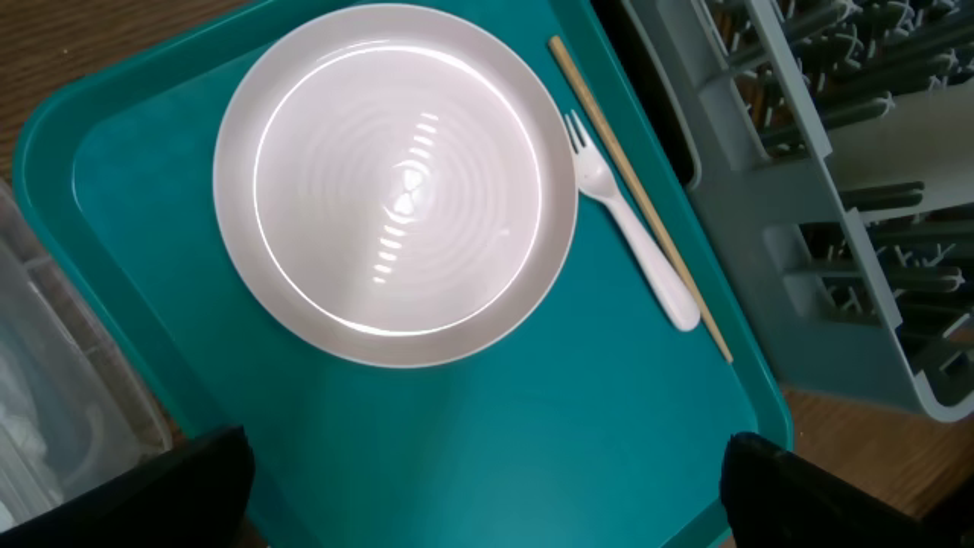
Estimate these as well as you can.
Operator: How far should you strafe to line up with the white plate at [397, 197]? (Unit: inches) Answer in a sentence.
Robot: Relative to the jaws, the side-to-side position of the white plate at [397, 197] is 2 inches left.
Operator: How far forward of the tool tip is the white plate at [397, 197], along the tool axis? (Unit: inches) Answer in a sentence.
Robot: Along the gripper's pointing direction, the white plate at [397, 197] lies ahead of the fingertips by 7 inches.
Operator: gripper has to go right for the thin wooden stick at [556, 44]?
Robot: yes
